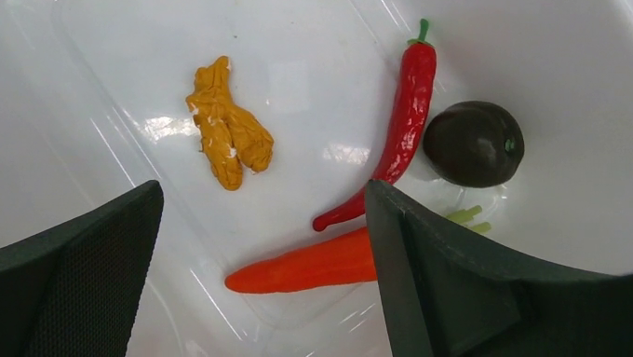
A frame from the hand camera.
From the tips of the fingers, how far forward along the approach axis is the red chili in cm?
11.6
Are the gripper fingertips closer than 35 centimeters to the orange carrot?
yes
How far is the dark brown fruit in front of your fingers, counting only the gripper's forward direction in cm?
8.6
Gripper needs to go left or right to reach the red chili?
right
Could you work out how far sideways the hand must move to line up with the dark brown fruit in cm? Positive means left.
-13.5
